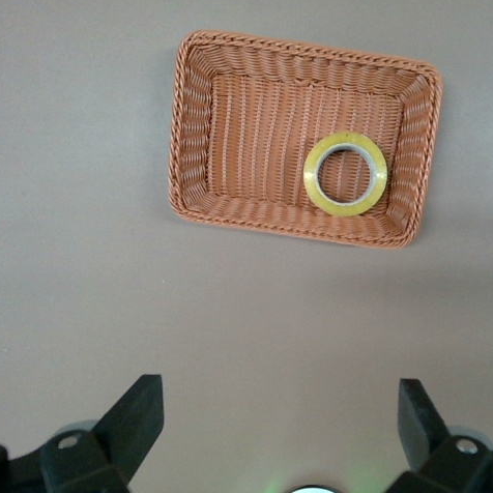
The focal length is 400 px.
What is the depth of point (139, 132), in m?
0.59
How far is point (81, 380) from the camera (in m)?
0.66
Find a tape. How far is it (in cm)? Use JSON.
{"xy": [352, 141], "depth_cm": 54.1}
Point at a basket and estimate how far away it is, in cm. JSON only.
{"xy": [256, 98], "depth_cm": 57.7}
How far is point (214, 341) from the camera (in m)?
0.65
